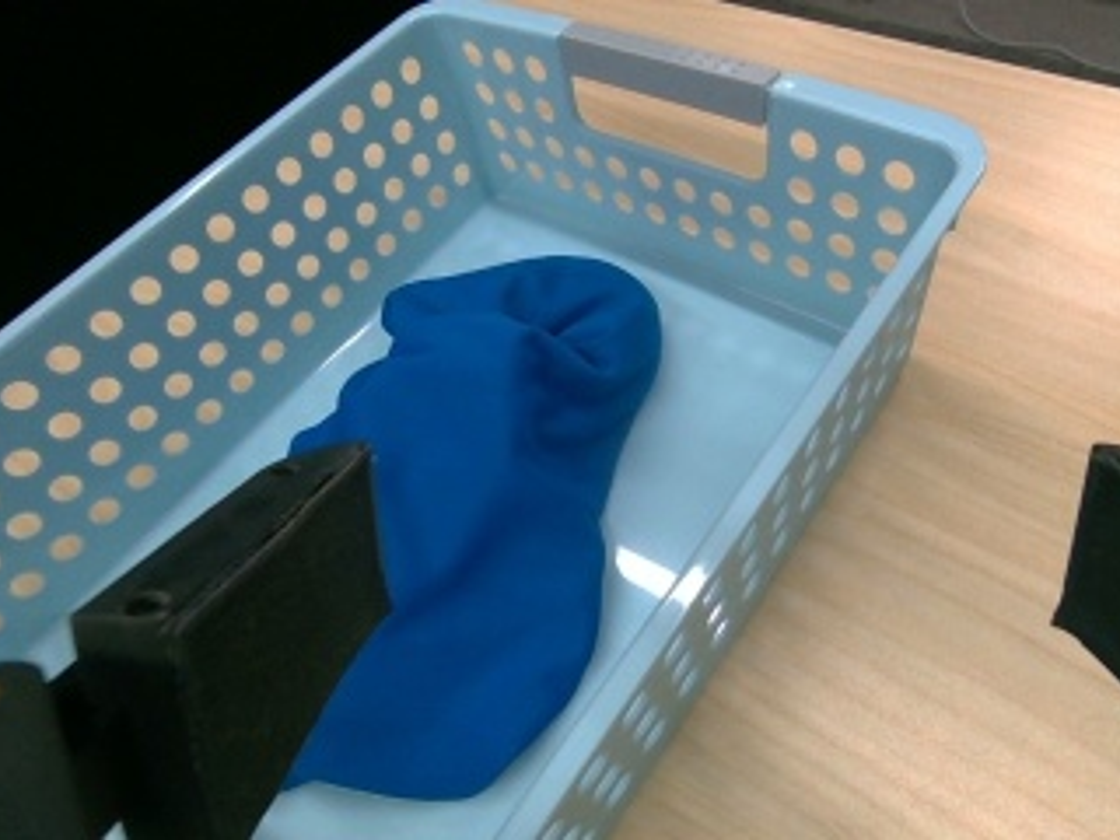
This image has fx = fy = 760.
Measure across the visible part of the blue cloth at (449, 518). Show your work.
Real size: about 16.1 cm
Edge pixels: (387, 791), (507, 265)
Apparent size = sqrt((507 - 387)^2 + (791 - 265)^2) = 540 px
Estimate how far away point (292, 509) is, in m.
0.073
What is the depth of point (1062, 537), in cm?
21.6
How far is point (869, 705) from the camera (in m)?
0.200
